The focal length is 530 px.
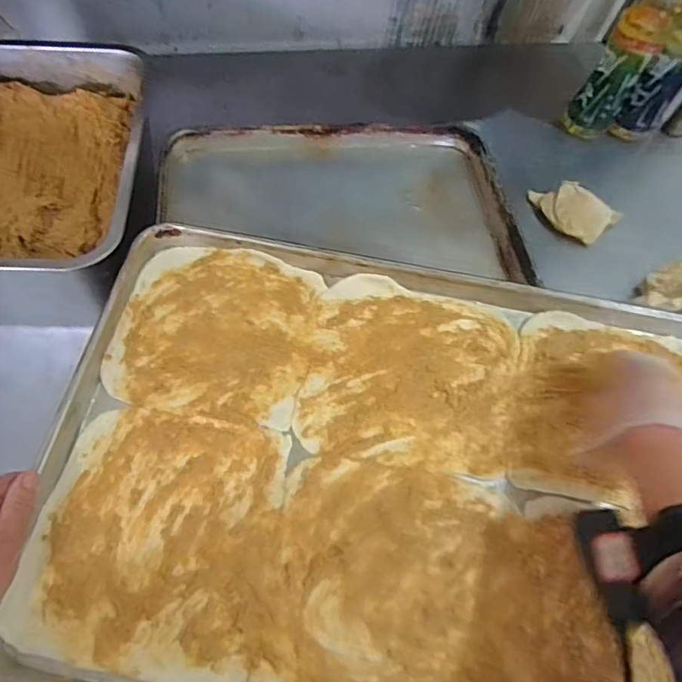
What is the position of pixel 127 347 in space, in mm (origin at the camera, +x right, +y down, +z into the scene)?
(-200, 5, 475)

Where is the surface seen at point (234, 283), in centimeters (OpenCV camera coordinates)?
(-10.9, -5.9, 52.7)

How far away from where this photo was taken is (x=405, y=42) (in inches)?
38.92

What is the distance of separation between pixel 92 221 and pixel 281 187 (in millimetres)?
225

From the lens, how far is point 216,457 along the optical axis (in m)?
0.44

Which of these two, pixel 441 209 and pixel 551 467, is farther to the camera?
pixel 441 209

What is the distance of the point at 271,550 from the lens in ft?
1.36

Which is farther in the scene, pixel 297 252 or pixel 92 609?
pixel 297 252

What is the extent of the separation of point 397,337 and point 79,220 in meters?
0.38

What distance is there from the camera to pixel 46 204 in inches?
22.11

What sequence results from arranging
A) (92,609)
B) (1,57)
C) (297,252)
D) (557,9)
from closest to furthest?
(92,609) < (297,252) < (1,57) < (557,9)

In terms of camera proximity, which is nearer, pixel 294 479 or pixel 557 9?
pixel 294 479

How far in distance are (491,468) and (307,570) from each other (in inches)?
7.03

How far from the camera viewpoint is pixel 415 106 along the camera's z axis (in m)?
1.00

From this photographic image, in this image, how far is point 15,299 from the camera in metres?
0.59

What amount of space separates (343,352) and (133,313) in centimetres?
20.5

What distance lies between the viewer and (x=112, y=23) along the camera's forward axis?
83.2cm

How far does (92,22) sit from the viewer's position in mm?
830

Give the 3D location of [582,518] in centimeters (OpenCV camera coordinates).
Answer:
(16.7, 12.4, 39.8)

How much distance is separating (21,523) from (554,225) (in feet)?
2.38

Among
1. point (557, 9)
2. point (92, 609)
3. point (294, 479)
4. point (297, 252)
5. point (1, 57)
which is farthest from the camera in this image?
point (557, 9)

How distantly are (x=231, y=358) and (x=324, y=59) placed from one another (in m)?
0.67

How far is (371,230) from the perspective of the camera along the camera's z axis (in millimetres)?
631
